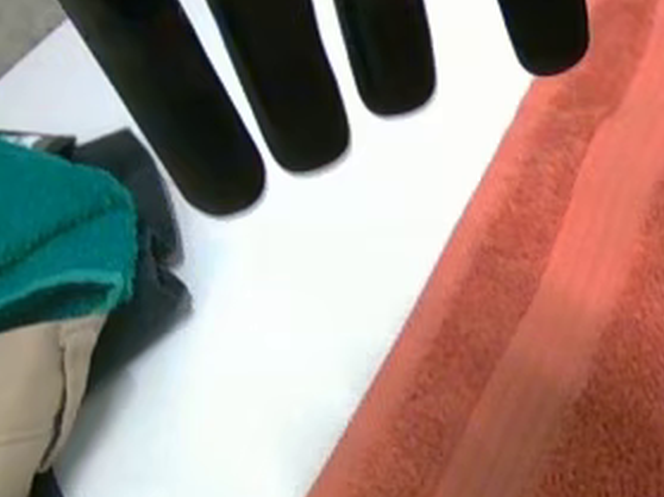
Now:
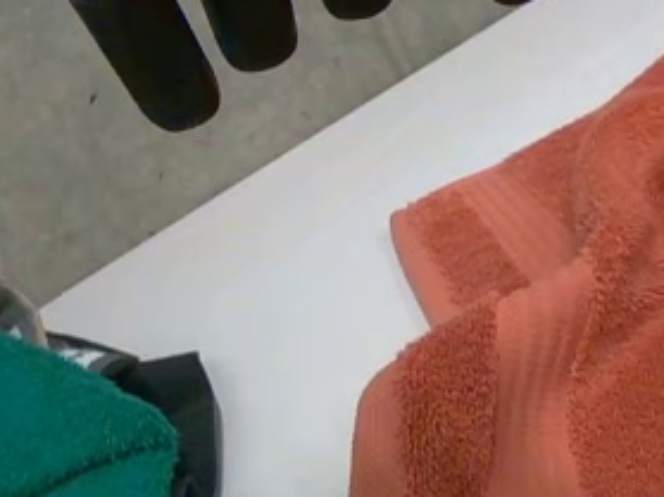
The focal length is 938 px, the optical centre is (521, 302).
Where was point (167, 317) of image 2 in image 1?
[92, 99]
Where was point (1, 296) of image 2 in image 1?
out of view
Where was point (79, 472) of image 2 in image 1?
[51, 235]
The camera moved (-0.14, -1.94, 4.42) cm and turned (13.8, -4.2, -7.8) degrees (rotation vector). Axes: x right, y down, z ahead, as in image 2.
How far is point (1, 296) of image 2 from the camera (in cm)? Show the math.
In image 1: out of view, so can't triangulate
Depth by eye ≈ 39.2 cm
